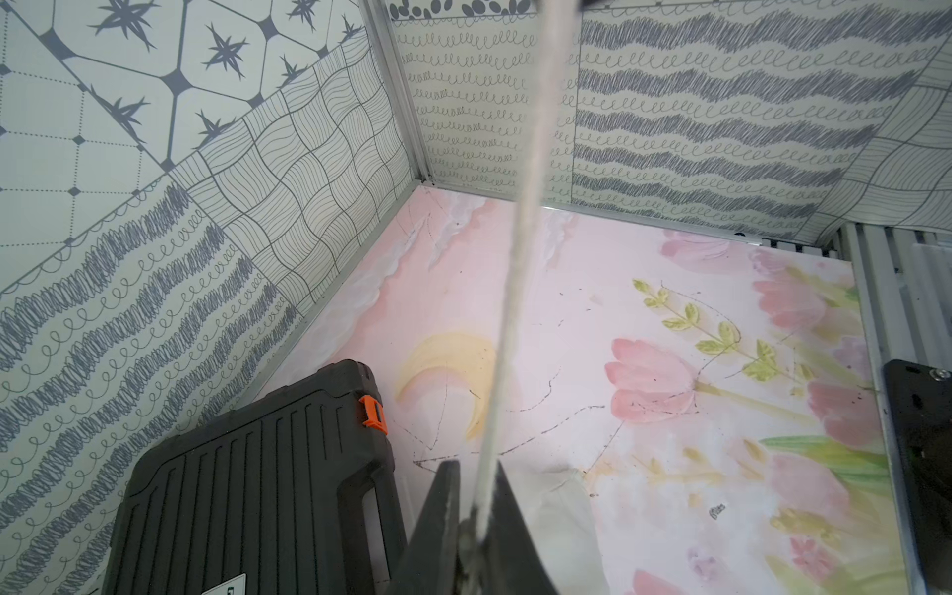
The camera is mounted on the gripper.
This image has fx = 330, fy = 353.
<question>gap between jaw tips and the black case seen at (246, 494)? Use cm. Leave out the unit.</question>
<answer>35.7</answer>
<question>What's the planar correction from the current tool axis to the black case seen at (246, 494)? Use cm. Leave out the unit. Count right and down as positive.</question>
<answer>-22.4, 23.5</answer>
